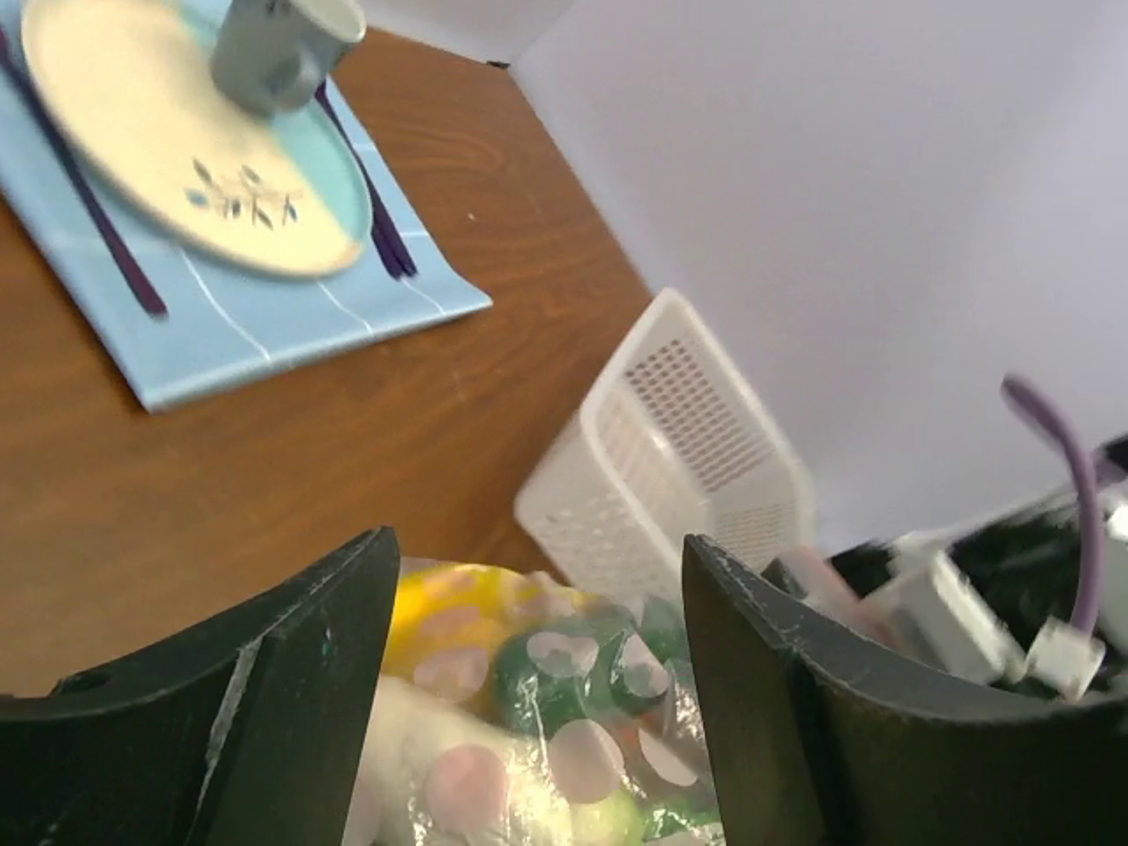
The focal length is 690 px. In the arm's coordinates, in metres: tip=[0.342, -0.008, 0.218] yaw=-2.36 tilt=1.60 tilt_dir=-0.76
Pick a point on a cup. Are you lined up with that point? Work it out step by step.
Cup: pixel (275, 51)
Spot straight below the gripper: (168, 769)
Gap right in the image ≈ -0.113 m, after correcting for the viewing angle (in raw pixels, the point is right of the landing spot)
Gap up in the image ≈ 0.364 m
Image right, in the arm's axes = (cos(yaw), sin(yaw)) = (cos(-2.36), sin(-2.36)) = (-0.710, -0.704)
Image up, in the arm's axes = (-sin(yaw), cos(yaw)) = (0.704, -0.710)
Move = gap right * image right + gap up * image up = -0.113 * (-0.710, -0.704) + 0.364 * (0.704, -0.710) = (0.336, -0.179) m
New position = tip + move = (0.342, -0.008) + (0.336, -0.179) = (0.678, -0.187) m
Length of the move = sqrt(0.336^2 + (-0.179)^2) = 0.381 m
Lined up (within 0.02 m)? 0.381 >= 0.02, so no
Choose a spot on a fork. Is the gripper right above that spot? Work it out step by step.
Fork: pixel (138, 282)
Spot straight below the gripper: (168, 769)
Gap right in the image ≈ -0.100 m
Gap up in the image ≈ 0.203 m
Image right, in the arm's axes = (cos(yaw), sin(yaw)) = (cos(-2.36), sin(-2.36)) = (-0.710, -0.704)
Image up, in the arm's axes = (-sin(yaw), cos(yaw)) = (0.704, -0.710)
Move = gap right * image right + gap up * image up = -0.100 * (-0.710, -0.704) + 0.203 * (0.704, -0.710) = (0.214, -0.074) m
New position = tip + move = (0.342, -0.008) + (0.214, -0.074) = (0.556, -0.082) m
Length of the move = sqrt(0.214^2 + (-0.074)^2) = 0.226 m
Lined up (within 0.02 m)? 0.226 >= 0.02, so no
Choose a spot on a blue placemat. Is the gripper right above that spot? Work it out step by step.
Blue placemat: pixel (240, 326)
Spot straight below the gripper: (168, 769)
Gap right in the image ≈ -0.050 m, after correcting for the viewing angle (in raw pixels, the point is right of the landing spot)
Gap up in the image ≈ 0.214 m
Image right, in the arm's axes = (cos(yaw), sin(yaw)) = (cos(-2.36), sin(-2.36)) = (-0.710, -0.704)
Image up, in the arm's axes = (-sin(yaw), cos(yaw)) = (0.704, -0.710)
Move = gap right * image right + gap up * image up = -0.050 * (-0.710, -0.704) + 0.214 * (0.704, -0.710) = (0.186, -0.117) m
New position = tip + move = (0.342, -0.008) + (0.186, -0.117) = (0.528, -0.125) m
Length of the move = sqrt(0.186^2 + (-0.117)^2) = 0.220 m
Lined up (within 0.02 m)? 0.220 >= 0.02, so no
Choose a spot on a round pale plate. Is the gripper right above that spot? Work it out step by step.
Round pale plate: pixel (268, 194)
Spot straight below the gripper: (168, 769)
Gap right in the image ≈ -0.073 m, after correcting for the viewing angle (in raw pixels, the point is right of the landing spot)
Gap up in the image ≈ 0.323 m
Image right, in the arm's axes = (cos(yaw), sin(yaw)) = (cos(-2.36), sin(-2.36)) = (-0.710, -0.704)
Image up, in the arm's axes = (-sin(yaw), cos(yaw)) = (0.704, -0.710)
Move = gap right * image right + gap up * image up = -0.073 * (-0.710, -0.704) + 0.323 * (0.704, -0.710) = (0.279, -0.178) m
New position = tip + move = (0.342, -0.008) + (0.279, -0.178) = (0.621, -0.186) m
Length of the move = sqrt(0.279^2 + (-0.178)^2) = 0.331 m
Lined up (within 0.02 m)? 0.331 >= 0.02, so no
